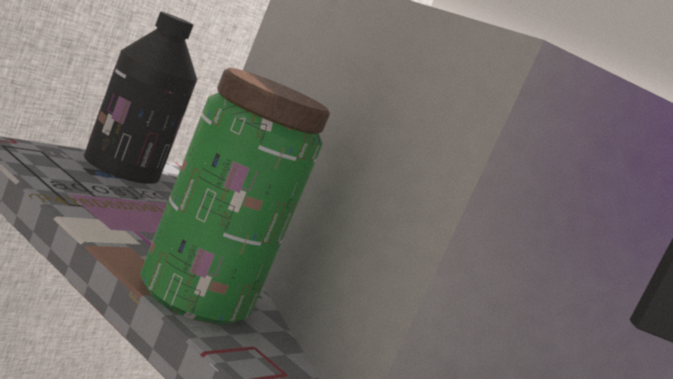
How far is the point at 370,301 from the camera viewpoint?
0.426 meters

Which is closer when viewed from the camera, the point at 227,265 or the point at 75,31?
the point at 227,265

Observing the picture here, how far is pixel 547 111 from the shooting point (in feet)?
1.225

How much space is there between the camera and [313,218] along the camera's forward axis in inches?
20.24

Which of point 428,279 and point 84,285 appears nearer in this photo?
point 428,279

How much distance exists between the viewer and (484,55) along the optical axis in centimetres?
39.6

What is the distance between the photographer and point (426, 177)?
41.2 cm

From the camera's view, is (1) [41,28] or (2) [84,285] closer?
(2) [84,285]

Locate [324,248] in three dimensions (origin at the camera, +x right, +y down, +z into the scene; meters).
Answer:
(-0.007, 0.037, 0.489)

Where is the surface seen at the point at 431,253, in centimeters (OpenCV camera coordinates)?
(4.8, 3.2, 38.9)

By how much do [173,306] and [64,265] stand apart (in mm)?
102

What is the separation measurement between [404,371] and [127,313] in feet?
0.571

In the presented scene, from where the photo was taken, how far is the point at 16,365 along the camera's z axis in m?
1.200

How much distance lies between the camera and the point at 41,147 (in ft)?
2.127

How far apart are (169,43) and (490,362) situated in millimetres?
387

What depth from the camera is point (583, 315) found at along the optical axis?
0.430 m

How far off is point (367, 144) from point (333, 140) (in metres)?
0.048
